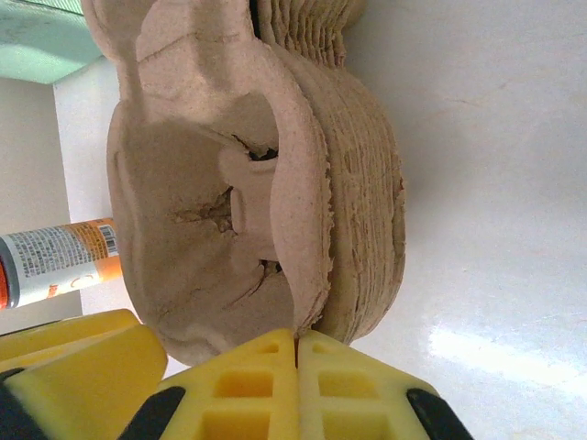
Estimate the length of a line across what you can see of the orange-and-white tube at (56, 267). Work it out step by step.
Real size ≈ 5.1 cm
Edge pixels: (50, 227), (61, 293)
Size in pixels = √((61 - 50)² + (293 - 227)²) = 67 px
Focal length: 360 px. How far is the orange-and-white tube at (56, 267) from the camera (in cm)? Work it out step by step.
Distance from the camera = focal length · real size / size in pixels = 360 · 5.1 / 67 = 27.4 cm
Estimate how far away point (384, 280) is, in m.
0.116
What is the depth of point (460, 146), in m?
0.143
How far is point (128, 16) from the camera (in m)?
0.132
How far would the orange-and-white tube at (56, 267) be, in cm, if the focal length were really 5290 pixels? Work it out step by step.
Distance from the camera = focal length · real size / size in pixels = 5290 · 5.1 / 67 = 402.7 cm
